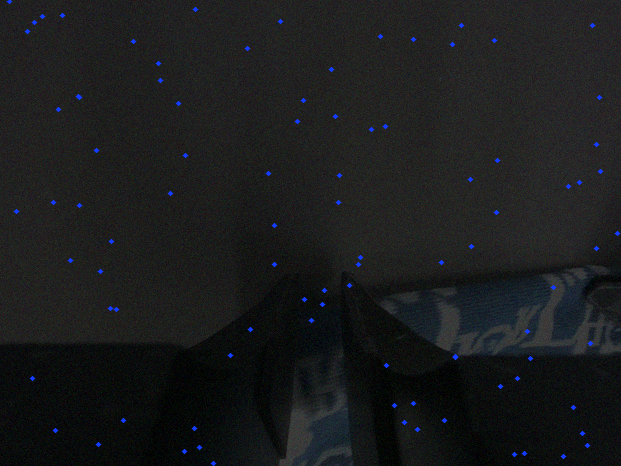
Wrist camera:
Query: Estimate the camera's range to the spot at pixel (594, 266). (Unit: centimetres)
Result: 21.7
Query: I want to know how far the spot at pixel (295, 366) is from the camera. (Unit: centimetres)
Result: 14.3
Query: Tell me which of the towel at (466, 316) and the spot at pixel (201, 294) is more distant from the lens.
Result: towel at (466, 316)
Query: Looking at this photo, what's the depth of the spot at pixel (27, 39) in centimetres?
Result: 10.8
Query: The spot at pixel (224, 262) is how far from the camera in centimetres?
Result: 14.1
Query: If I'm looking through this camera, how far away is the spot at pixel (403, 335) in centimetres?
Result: 8.6
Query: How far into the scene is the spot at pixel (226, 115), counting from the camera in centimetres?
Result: 13.1
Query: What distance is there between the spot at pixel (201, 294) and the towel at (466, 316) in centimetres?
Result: 11.7
